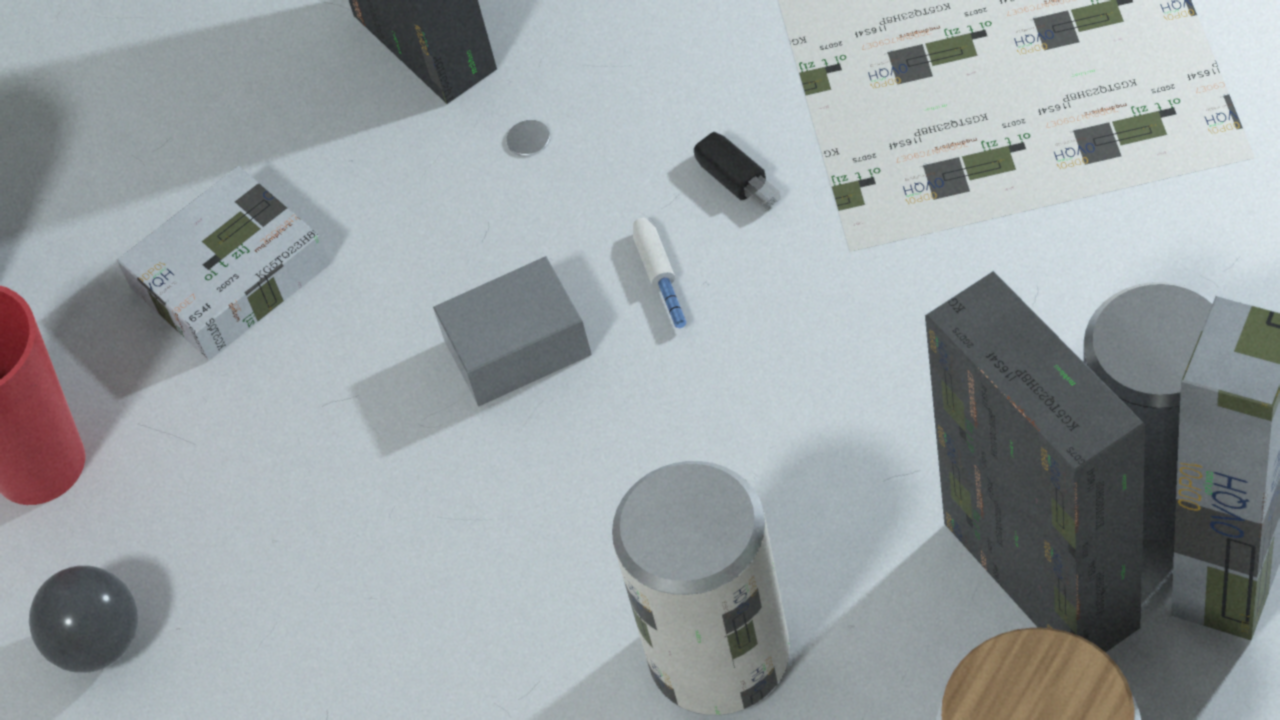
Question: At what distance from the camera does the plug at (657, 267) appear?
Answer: 4.6 feet.

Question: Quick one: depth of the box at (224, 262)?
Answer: 4.6 feet.

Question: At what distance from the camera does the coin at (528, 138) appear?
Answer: 4.8 feet.

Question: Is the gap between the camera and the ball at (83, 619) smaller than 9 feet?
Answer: Yep.

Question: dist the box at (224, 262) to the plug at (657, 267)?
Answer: 0.7 feet.

